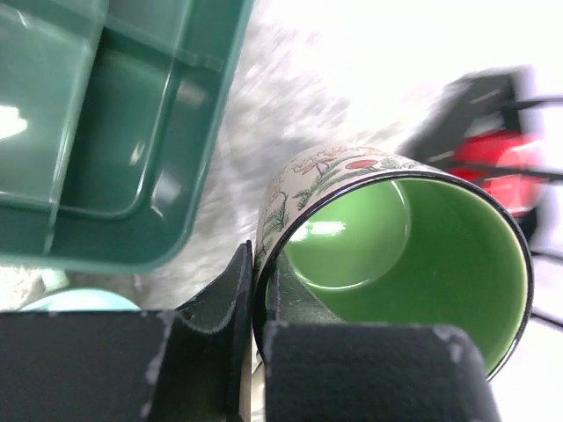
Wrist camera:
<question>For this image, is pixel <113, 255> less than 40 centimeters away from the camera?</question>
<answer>Yes</answer>
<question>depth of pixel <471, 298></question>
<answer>Somewhere near 14.9 centimeters.</answer>
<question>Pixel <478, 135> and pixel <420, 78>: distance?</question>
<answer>Around 9.4 centimeters, point to point.</answer>
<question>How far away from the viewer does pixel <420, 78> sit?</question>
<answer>I'd estimate 39.1 centimeters.</answer>
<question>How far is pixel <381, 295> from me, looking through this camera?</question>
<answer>Its depth is about 18.8 centimeters.</answer>
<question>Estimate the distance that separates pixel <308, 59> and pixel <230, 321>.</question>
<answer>roughly 28.5 centimeters</answer>
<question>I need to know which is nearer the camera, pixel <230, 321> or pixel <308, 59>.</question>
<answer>Pixel <230, 321> sits closer.</answer>
